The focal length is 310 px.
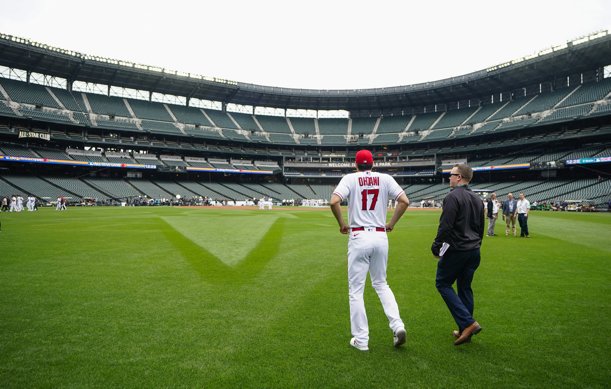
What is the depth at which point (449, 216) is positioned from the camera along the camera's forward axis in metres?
4.09

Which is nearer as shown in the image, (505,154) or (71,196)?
(71,196)

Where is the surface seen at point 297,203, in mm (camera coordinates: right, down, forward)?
(-1652, 1727, 61469)

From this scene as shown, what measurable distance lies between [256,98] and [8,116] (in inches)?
1730

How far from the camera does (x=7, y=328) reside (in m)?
4.15

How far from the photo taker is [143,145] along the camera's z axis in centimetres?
6209

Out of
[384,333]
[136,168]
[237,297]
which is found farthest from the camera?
[136,168]

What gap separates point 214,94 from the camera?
7031cm

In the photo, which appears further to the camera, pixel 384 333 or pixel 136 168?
pixel 136 168

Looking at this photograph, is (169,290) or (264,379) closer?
(264,379)

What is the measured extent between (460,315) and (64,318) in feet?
18.1

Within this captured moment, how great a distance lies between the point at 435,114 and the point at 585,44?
99.1 ft

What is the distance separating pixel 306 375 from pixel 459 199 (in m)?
2.88

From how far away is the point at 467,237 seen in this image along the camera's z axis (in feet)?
13.5

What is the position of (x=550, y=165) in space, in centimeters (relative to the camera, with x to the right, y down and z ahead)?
(3992, -468, 5078)

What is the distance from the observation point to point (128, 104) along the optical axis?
64312 millimetres

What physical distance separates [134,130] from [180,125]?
9.24 m

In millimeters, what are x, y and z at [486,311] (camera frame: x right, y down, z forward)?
(2941, 1904, 5066)

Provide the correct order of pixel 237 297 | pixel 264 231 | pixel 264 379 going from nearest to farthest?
1. pixel 264 379
2. pixel 237 297
3. pixel 264 231

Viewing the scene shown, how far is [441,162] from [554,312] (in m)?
71.2

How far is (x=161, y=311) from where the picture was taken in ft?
16.1

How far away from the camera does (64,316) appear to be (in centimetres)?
461

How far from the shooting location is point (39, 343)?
3.77 meters
